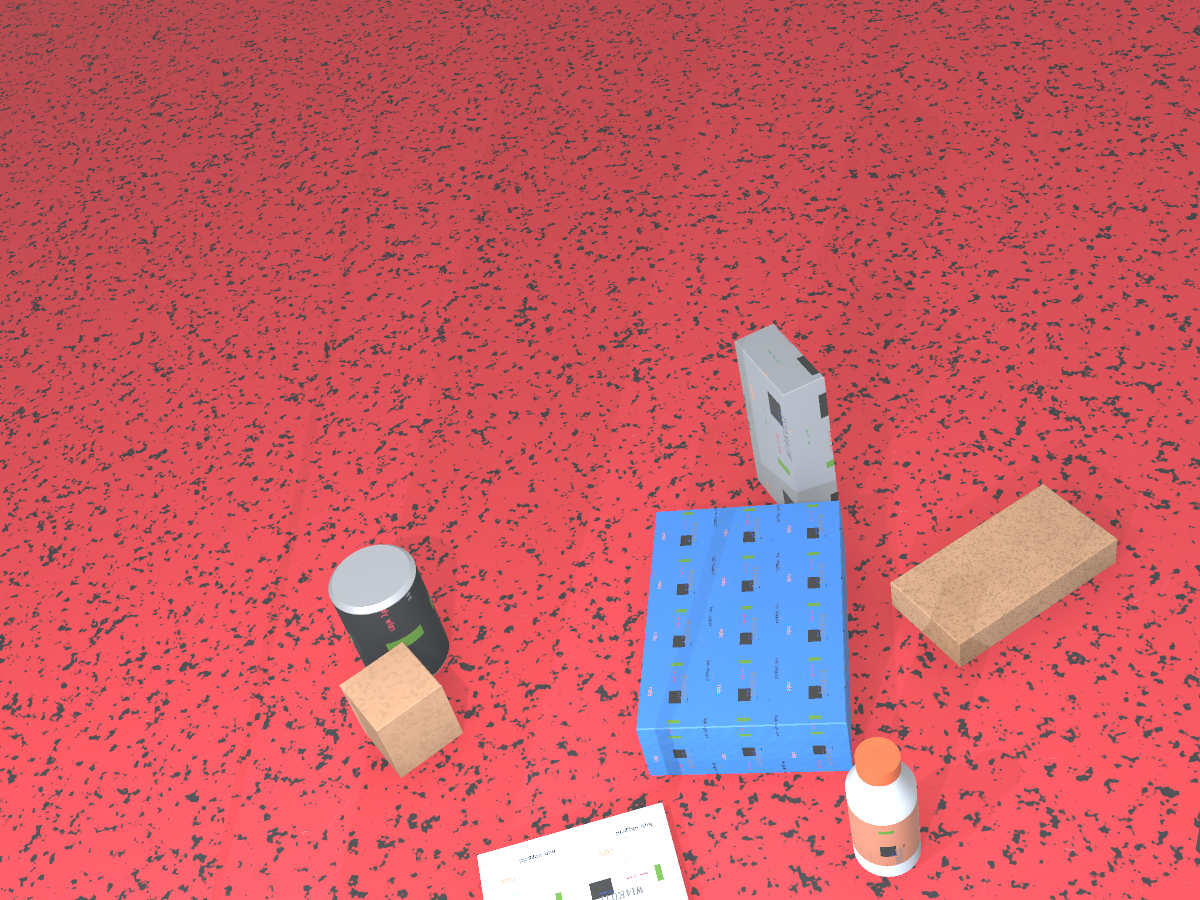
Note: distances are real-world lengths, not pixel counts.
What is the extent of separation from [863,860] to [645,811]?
6.48 inches

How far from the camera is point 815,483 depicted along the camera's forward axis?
1.200 metres

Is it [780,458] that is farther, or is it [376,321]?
[376,321]

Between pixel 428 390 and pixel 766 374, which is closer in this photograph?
pixel 766 374

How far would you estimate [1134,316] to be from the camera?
1351mm

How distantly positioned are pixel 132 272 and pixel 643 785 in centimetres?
102.6

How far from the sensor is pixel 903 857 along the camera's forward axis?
981mm

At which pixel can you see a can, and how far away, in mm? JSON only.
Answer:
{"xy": [387, 606], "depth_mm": 1128}

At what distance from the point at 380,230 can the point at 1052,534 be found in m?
0.915

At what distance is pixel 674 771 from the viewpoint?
3.561 ft

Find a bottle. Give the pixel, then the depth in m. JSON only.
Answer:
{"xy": [883, 809], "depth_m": 0.940}

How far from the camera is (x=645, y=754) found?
1.073m

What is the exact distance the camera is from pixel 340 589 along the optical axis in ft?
3.761

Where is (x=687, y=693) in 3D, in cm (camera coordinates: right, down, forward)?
(6.6, 18.3, 106.4)

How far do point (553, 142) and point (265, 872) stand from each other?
100.8 centimetres

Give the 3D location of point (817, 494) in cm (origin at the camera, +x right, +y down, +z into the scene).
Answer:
(18.6, 3.8, 121.0)

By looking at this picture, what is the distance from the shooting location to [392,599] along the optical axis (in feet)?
3.707

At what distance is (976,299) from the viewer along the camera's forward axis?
4.635 ft

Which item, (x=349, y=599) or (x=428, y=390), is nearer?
(x=349, y=599)
